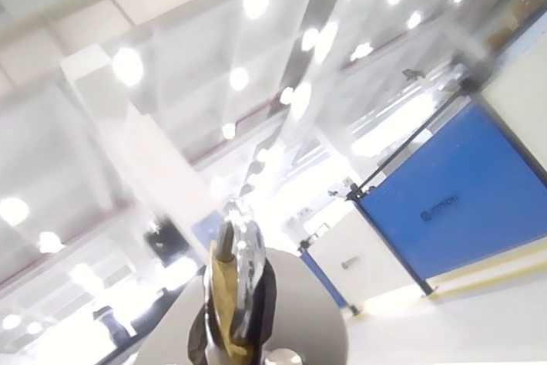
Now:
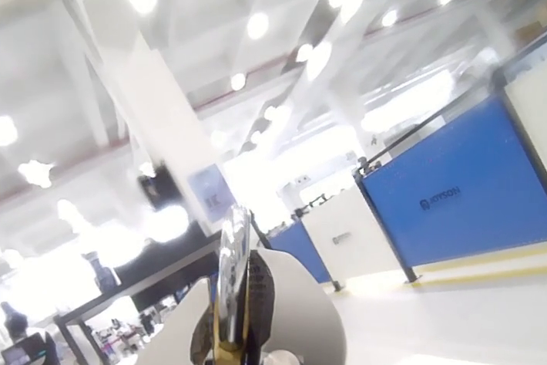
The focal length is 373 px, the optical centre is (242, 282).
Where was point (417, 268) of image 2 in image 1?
[430, 280]
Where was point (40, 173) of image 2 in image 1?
[52, 242]
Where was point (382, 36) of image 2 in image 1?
[358, 68]
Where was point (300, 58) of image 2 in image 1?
[283, 101]
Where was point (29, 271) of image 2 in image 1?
[50, 338]
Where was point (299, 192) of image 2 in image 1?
[302, 225]
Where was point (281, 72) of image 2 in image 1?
[268, 116]
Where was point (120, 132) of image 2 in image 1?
[124, 194]
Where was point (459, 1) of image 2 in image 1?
[426, 22]
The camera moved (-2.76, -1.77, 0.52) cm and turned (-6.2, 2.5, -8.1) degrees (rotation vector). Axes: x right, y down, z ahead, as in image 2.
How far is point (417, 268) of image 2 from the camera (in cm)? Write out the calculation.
Same point in image 1: (430, 280)
Lens distortion: small
Without the rotation = (430, 280) rotated by (6.2, -2.5, 8.1) degrees = (412, 265)
Parallax in x = 412 − 417 = -5 px, too small to triangulate
Estimated depth ≈ 321.1 cm
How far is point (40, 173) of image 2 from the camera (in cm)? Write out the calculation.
Same point in image 1: (52, 242)
Lens distortion: small
Without the rotation = (52, 242) rotated by (6.2, -2.5, 8.1) degrees = (37, 170)
Parallax in x = 37 − 40 = -3 px, too small to triangulate
Estimated depth ≈ 487.8 cm
